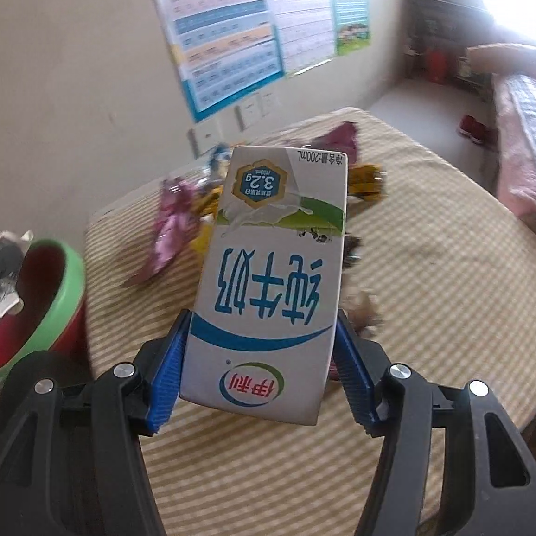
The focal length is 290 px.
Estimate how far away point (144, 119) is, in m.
0.572
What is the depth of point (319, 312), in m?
0.094
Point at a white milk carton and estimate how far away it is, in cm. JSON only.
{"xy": [270, 286], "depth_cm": 9.9}
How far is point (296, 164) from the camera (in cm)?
11.2
